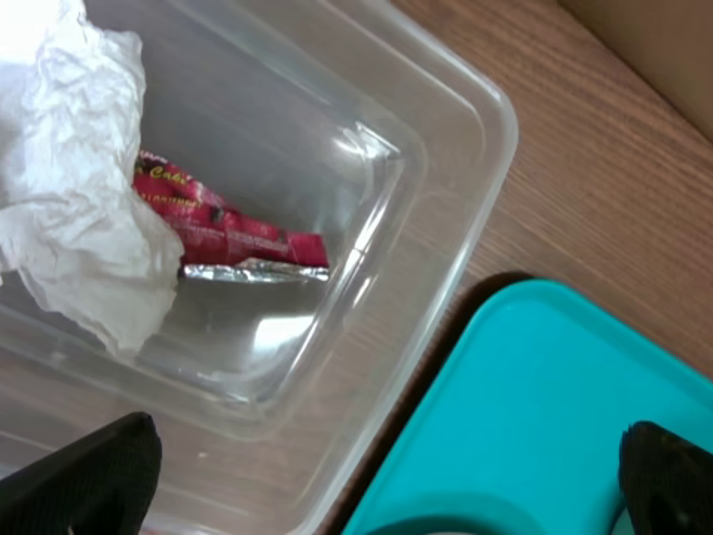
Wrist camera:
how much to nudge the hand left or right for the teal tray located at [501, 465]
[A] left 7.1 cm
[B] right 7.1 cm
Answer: [B]
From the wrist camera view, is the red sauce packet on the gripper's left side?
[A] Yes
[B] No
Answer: [A]
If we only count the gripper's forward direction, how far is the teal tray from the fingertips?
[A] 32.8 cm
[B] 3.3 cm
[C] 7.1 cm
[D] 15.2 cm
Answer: [D]
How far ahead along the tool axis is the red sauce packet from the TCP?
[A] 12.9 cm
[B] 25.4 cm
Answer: [A]
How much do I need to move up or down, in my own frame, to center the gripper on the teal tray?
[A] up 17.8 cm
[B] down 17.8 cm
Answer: [B]
